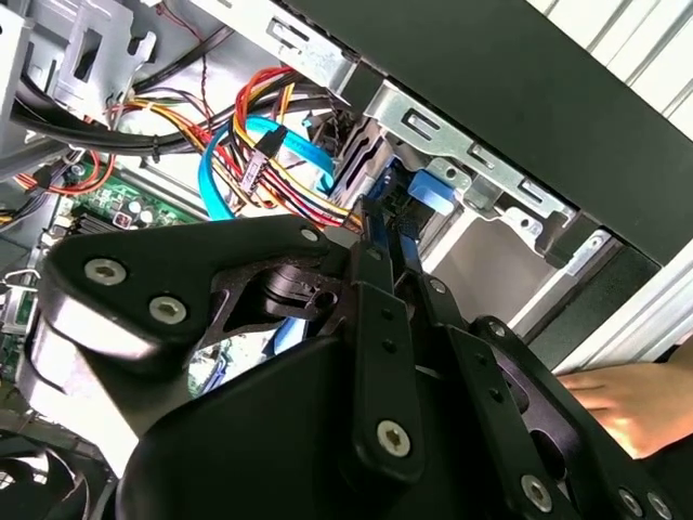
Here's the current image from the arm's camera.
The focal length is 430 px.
the camera and the spot at (311, 382) less than 5 inches apart? True or false?
Answer:
True.
What is the Euclidean distance between the spot at (291, 475) and the spot at (271, 243)? In inches, please.
Answer:
2.1 inches.
Looking at this photo, what's the depth of the spot at (306, 386)? In inches, please.
Answer:
3.0 inches.
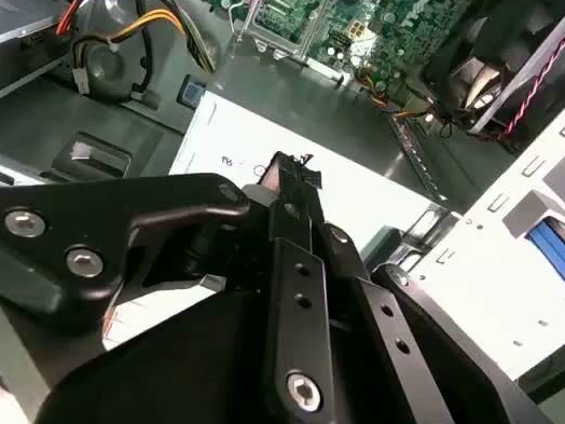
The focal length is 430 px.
the camera and the spot at (84, 255) less than 4 inches apart? True or false?
Answer:
True.
What is the Euclidean distance between the spot at (108, 262) and the spot at (396, 251)? In inches, please.
Answer:
7.3 inches.
Looking at this photo, what's the depth of the spot at (333, 365)? In inches, please.
Answer:
3.2 inches.
